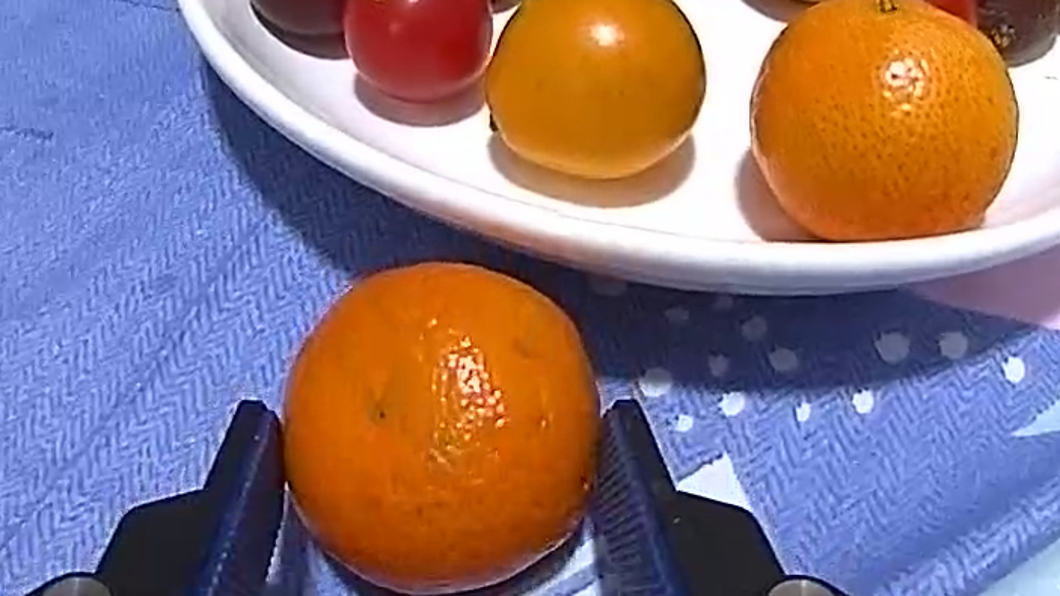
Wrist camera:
If the photo were flipped upside down, which of the orange @ column 441, row 399 or the glossy red tomato @ column 416, row 9 would end up nearer the bottom edge? the glossy red tomato
Cutting away the image from the bottom up, is the orange @ column 441, row 399 gone before the glossy red tomato @ column 416, row 9? yes
